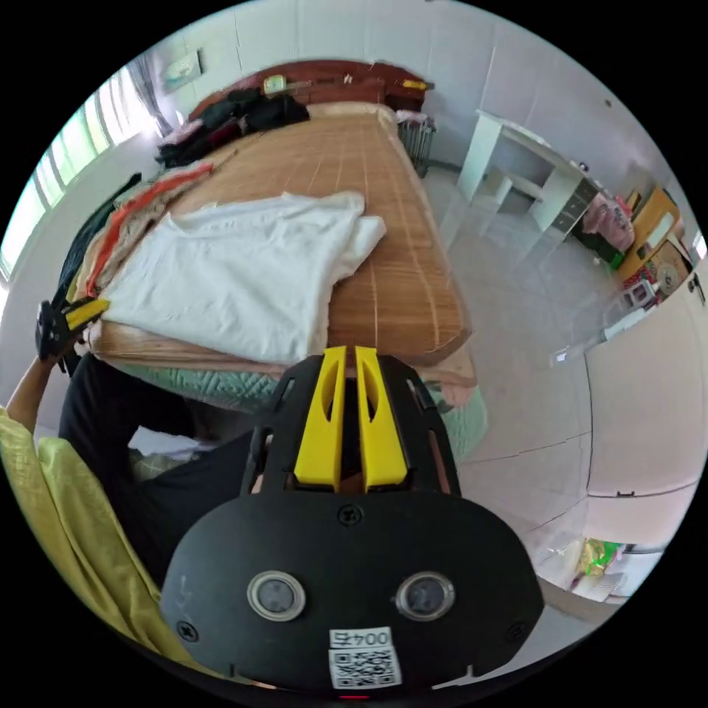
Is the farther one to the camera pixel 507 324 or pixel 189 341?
pixel 507 324

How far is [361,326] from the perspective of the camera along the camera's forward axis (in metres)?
0.22

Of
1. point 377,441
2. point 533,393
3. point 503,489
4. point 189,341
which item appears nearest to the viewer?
point 377,441

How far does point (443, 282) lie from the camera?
0.26 meters

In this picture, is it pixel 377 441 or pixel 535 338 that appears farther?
pixel 535 338

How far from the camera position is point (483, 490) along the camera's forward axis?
2.184ft

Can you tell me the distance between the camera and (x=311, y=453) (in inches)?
2.53

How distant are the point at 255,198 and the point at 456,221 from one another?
4.684 ft

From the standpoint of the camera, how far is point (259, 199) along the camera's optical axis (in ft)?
1.25

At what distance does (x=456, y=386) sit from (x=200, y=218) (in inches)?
26.47

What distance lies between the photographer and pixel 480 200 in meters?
1.25

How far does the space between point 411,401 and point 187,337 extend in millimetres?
258

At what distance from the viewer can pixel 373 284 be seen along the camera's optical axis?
0.25 meters

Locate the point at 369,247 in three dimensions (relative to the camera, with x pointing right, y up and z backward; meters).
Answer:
(0.020, 0.159, -0.273)

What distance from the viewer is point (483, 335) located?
0.91m

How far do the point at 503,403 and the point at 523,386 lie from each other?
0.578ft

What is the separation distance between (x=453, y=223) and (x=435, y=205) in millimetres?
232

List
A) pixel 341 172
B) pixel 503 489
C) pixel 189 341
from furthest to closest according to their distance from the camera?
pixel 503 489 > pixel 341 172 > pixel 189 341

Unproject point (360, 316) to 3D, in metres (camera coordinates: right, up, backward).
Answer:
(0.005, 0.045, -0.224)

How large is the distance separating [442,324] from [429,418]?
6.86 inches

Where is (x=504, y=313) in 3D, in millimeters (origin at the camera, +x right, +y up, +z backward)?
(827, 245, -954)

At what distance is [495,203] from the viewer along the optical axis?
1.23m

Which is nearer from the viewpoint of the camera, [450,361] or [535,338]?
[450,361]
